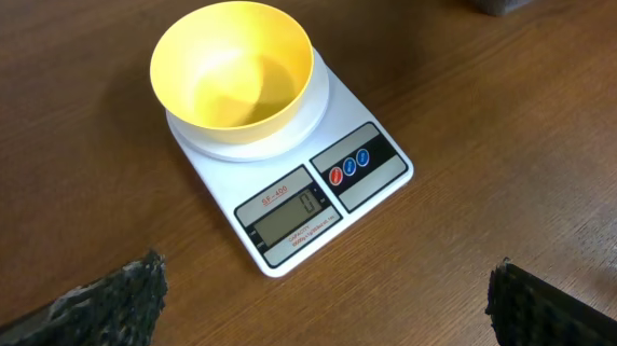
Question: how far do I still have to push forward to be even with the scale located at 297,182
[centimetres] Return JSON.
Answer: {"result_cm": 17.8}

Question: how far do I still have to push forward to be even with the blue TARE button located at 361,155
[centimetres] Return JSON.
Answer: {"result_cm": 20.1}

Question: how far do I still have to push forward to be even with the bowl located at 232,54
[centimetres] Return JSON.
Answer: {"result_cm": 24.7}

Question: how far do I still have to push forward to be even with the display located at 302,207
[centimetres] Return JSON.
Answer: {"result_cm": 16.5}

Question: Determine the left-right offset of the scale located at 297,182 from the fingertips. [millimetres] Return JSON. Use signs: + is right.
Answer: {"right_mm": -29}

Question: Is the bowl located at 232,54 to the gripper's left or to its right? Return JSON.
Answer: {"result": "left"}

